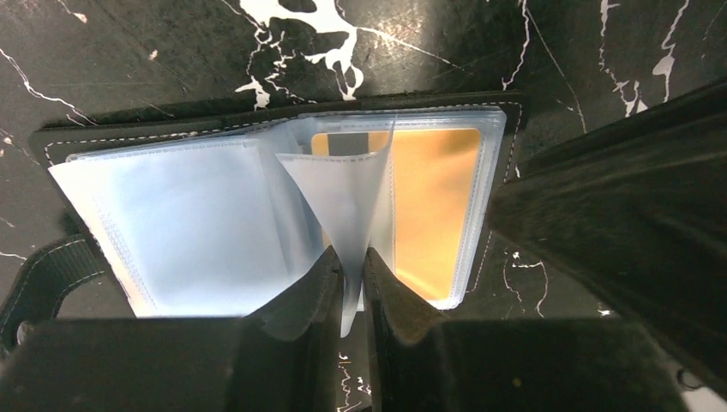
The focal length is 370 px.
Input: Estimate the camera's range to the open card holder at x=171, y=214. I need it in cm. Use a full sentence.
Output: The image puts the open card holder at x=171, y=214 at a depth of 12.8 cm.
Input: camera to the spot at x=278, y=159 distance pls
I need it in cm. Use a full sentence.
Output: The spot at x=278, y=159 is at a depth of 11.9 cm.
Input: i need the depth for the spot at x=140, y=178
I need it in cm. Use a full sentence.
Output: The estimated depth of the spot at x=140, y=178 from the camera is 12.0 cm.
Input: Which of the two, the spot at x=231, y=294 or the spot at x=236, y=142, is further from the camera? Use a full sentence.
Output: Of the spot at x=231, y=294 and the spot at x=236, y=142, the one farther from the camera is the spot at x=231, y=294.
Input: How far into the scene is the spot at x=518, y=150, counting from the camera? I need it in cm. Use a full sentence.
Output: Along the camera's viewing axis, the spot at x=518, y=150 is 14.1 cm out.
